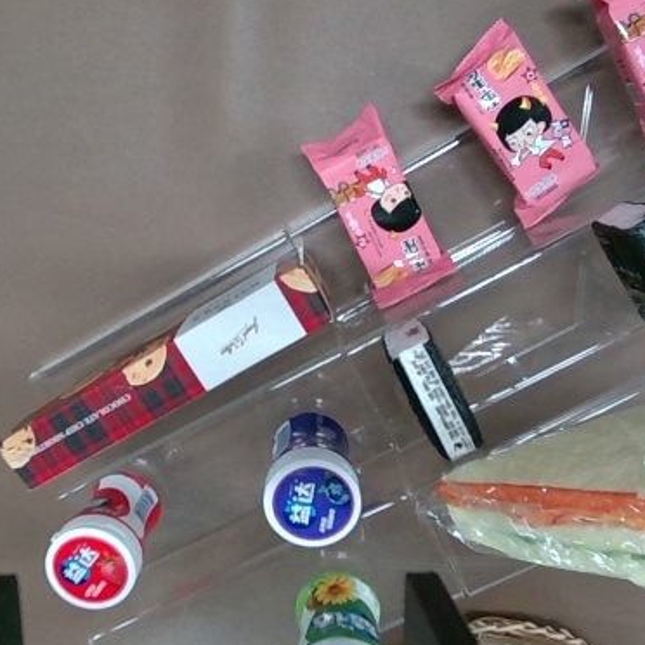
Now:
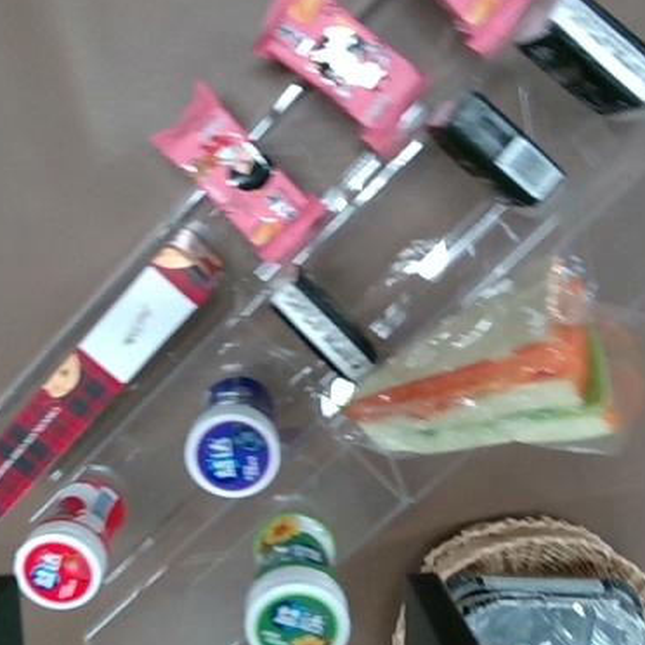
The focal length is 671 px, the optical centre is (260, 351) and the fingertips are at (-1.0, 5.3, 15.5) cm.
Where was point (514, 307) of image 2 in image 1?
out of view
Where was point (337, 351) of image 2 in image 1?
[445, 424]
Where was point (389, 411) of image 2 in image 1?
[491, 505]
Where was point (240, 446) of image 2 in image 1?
[324, 496]
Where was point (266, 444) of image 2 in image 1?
[351, 501]
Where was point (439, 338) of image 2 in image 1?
[562, 446]
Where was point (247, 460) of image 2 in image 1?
[327, 512]
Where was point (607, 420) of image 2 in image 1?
out of view
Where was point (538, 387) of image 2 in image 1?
out of view
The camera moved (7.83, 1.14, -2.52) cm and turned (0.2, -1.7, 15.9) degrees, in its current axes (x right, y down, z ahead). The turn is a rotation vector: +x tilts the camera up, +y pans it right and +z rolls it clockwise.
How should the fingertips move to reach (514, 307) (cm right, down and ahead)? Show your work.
In image 1: out of view, so can't triangulate
Depth: about 34.0 cm
Right of the camera = (x - centre x) * depth / focal length = (514 - 260) * 34.0 / 671 = 12.9 cm
Down from the camera = (y - centre y) * depth / focal length = (307 - 351) * 34.0 / 671 = -2.2 cm
Offset = (right, down, depth) - fingertips = (12.9, -2.2, 34.0) - (-1.0, 5.3, 15.5) = (13.9, -7.5, 18.5) cm
Would the fingertips close on that exact spot? no
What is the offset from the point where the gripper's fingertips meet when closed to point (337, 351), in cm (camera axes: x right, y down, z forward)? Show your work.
In image 1: (445, 424)
Lens distortion: small
With the camera's turn undone = (445, 424) rotated by (-0.2, 1.7, -15.9) degrees = (480, 370)
Parallax in x = 480 - 337 = 143 px
Pixels from centre = 480 - 260 = 220 px
Depth = (focal length * move right - pixels from centre * move ahead) / parallax = (671 * 7.83 - 220 * (-2.52)) / 143 = (5253.93 - (-554.4)) / 143 = 5808.33 / 143 = 40.6 cm
Right of the camera = (x - centre x) * depth / focal length = (337 - 260) * 40.6 / 671 = 4.7 cm
Down from the camera = (y - centre y) * depth / focal length = (351 - 351) * 40.6 / 671 = 0.0 cm
Offset = (right, down, depth) - fingertips = (4.7, 0.0, 40.6) - (-1.0, 5.3, 15.5) = (5.7, -5.3, 25.1) cm
Would the fingertips close on that exact spot? no
